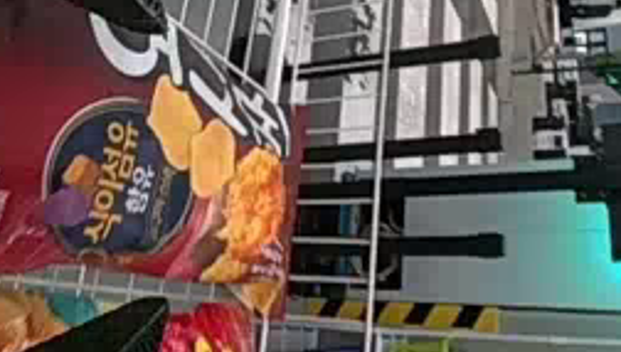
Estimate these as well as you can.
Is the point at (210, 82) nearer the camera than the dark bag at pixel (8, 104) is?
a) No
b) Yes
a) No
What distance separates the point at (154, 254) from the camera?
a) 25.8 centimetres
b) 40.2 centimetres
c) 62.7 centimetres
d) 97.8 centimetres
a) 25.8 centimetres
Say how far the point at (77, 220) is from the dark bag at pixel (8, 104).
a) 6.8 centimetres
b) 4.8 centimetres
b) 4.8 centimetres
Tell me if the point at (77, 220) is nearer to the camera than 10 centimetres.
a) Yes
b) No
b) No
